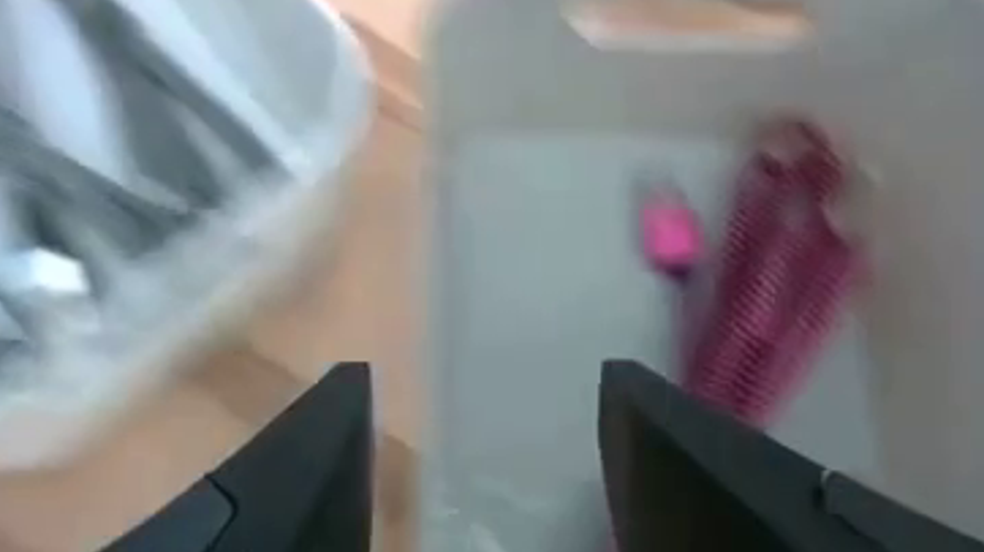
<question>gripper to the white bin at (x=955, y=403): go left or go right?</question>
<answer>right</answer>
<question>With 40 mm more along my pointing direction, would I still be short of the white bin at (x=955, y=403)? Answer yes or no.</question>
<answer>yes</answer>
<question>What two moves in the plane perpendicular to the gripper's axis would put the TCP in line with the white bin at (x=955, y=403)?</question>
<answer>right by 118 mm and down by 53 mm</answer>
